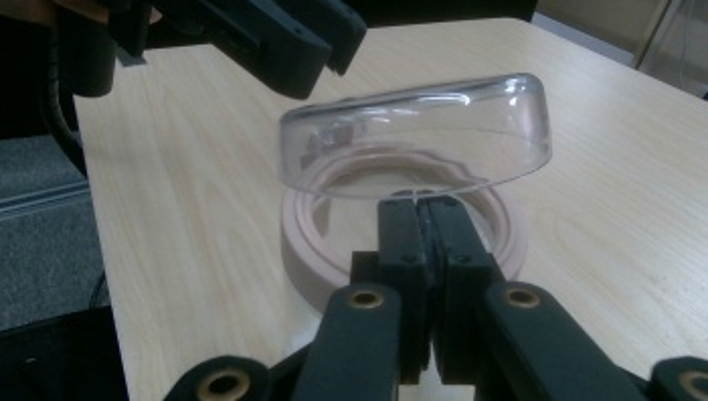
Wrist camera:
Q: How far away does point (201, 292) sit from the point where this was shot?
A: 22.5 centimetres
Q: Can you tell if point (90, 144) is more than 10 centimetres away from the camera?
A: Yes
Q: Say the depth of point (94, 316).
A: 41.7 centimetres
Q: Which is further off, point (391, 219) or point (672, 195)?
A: Point (672, 195)
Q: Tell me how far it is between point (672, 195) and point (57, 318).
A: 52.9 centimetres
